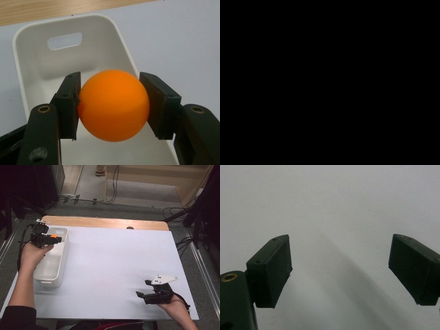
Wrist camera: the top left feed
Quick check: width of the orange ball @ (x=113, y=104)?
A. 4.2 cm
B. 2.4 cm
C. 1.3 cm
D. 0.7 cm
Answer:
A
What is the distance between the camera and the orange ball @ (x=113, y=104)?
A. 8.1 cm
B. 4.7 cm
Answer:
A
